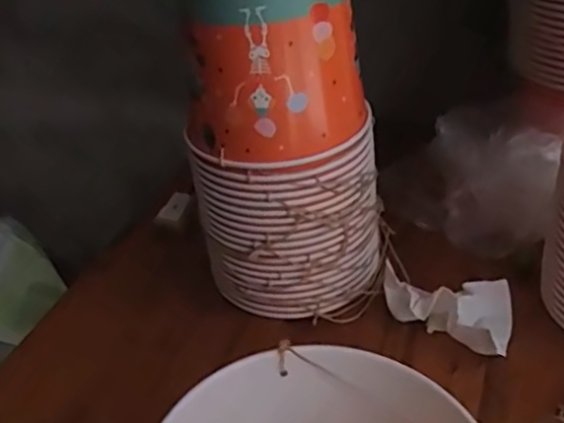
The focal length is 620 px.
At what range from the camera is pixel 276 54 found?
17.24 inches

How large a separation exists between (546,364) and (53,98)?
2.802 ft

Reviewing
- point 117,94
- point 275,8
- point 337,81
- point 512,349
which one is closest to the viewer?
point 275,8

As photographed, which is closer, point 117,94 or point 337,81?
point 337,81

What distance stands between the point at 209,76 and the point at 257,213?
0.116 metres

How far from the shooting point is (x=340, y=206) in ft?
1.689

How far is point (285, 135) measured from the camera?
47.0cm

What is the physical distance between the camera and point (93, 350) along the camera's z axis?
1.828 ft

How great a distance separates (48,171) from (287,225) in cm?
70.3

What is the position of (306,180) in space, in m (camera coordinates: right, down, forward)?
(0.019, -0.024, 0.489)

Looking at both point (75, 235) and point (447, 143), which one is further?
point (75, 235)

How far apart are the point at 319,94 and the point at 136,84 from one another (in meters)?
0.669

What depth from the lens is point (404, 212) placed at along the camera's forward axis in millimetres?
645

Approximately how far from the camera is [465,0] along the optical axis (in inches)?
33.51

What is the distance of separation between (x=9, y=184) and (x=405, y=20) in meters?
0.698

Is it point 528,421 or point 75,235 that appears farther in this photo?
point 75,235

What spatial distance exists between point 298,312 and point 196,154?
0.556 feet

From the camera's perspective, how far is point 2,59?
0.977m

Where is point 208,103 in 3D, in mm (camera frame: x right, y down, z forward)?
(-56, -83, 473)

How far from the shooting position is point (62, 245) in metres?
1.106

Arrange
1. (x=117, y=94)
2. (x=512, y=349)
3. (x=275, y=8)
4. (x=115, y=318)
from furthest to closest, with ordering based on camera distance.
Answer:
1. (x=117, y=94)
2. (x=115, y=318)
3. (x=512, y=349)
4. (x=275, y=8)

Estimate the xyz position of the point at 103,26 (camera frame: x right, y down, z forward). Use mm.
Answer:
(-291, -301, 1006)

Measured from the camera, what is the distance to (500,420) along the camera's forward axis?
0.461m
